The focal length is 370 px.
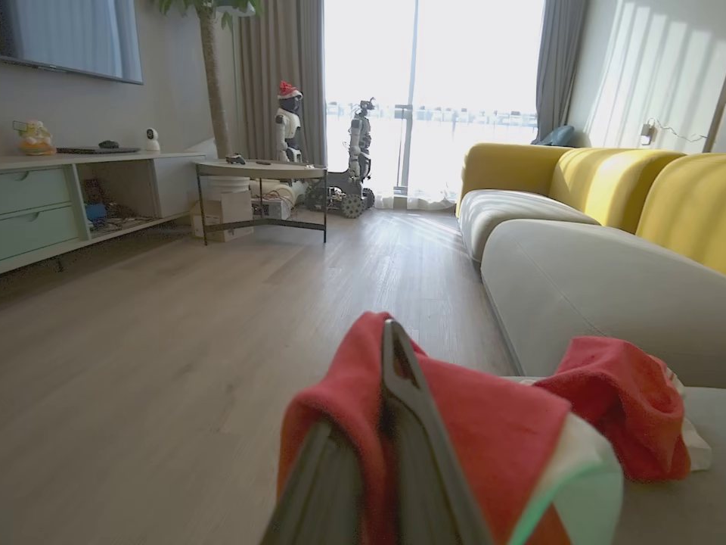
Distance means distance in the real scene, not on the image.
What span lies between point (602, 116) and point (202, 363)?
10.125ft

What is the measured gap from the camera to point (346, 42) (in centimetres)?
372.2

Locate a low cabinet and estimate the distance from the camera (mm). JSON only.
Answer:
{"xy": [20, 212], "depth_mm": 1425}

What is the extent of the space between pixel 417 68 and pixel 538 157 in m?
1.725

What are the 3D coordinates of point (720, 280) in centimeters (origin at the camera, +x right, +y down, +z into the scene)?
(86.9, 1.9, 86.9)

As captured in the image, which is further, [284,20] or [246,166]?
[284,20]

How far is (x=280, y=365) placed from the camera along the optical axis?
114.4cm

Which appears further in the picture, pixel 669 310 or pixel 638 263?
pixel 638 263

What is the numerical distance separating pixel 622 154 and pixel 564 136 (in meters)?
1.423

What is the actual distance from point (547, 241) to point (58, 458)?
1389 millimetres

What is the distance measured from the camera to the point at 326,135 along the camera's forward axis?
3.836 meters

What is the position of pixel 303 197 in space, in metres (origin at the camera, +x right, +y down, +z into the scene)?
(-0.585, -0.742, 3.748)

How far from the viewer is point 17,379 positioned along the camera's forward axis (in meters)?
1.038

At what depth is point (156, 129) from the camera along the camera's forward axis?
101.99 inches

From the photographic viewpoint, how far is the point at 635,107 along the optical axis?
225.7 centimetres

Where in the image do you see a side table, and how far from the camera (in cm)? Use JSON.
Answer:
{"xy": [264, 171], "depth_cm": 219.0}

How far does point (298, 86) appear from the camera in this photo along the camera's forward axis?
3.739 m

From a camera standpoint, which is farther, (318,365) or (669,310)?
(318,365)

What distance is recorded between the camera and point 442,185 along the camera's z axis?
3.899 metres
